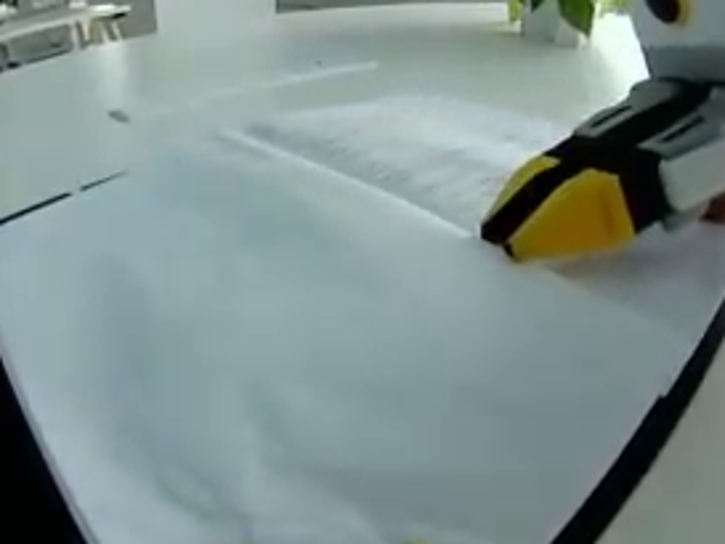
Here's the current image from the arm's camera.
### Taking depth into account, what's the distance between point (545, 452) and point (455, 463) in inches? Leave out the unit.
1.0

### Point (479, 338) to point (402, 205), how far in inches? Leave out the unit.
3.6

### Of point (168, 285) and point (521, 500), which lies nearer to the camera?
point (521, 500)

